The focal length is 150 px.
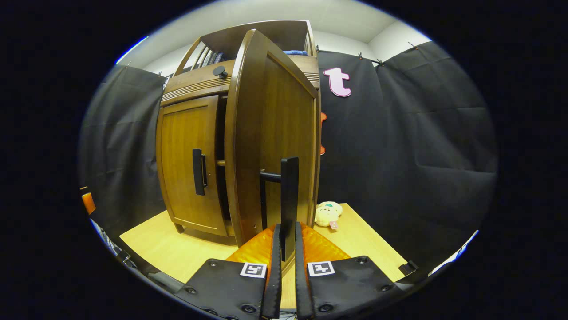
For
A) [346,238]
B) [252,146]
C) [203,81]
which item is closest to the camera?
[252,146]

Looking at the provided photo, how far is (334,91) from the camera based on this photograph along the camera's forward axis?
0.88 m

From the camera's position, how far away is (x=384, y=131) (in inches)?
34.01

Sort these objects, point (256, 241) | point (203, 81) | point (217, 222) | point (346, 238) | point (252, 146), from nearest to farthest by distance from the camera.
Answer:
point (256, 241)
point (252, 146)
point (203, 81)
point (217, 222)
point (346, 238)

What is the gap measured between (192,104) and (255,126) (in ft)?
1.21

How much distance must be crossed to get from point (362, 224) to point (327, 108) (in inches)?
35.10

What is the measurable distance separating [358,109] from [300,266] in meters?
1.12

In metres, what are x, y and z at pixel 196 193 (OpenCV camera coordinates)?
(-0.254, 0.099, 0.341)

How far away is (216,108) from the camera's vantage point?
0.34m

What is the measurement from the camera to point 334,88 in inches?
34.66

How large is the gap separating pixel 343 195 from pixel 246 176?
39.89 inches

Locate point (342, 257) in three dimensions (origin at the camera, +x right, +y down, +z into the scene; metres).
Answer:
(0.040, 0.073, 0.071)

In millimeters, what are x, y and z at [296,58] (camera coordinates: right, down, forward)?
(36, -366, 319)

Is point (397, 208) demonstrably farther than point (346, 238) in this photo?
Yes

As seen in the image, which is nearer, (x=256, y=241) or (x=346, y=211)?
(x=256, y=241)

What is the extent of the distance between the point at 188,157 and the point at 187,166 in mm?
33

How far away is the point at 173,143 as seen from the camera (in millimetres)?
358

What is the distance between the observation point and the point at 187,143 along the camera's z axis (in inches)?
14.30

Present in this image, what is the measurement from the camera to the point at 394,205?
74.7 cm

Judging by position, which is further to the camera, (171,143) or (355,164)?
(355,164)

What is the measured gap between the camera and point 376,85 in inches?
32.19

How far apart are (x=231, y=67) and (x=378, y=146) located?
1.06 meters

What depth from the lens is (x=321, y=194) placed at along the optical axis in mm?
1014
